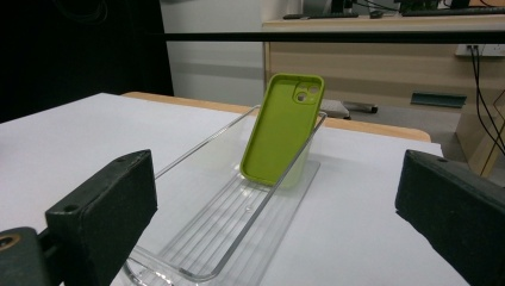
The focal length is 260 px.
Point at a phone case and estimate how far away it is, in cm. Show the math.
Position in the image: (286, 118)
Opposite edges: (263, 183), (302, 75)
Size in the image = sqrt((302 - 263)**2 + (183 - 75)**2) = 115 px
Real size ~ 15.3 cm
Depth = focal length * real size / size in the image = 260 * 15.3 / 115 = 34.6 cm
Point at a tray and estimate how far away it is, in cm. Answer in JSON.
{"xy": [211, 238], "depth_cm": 24.4}
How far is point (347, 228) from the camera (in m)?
0.248
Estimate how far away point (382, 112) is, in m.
2.060
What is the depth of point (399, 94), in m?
1.302
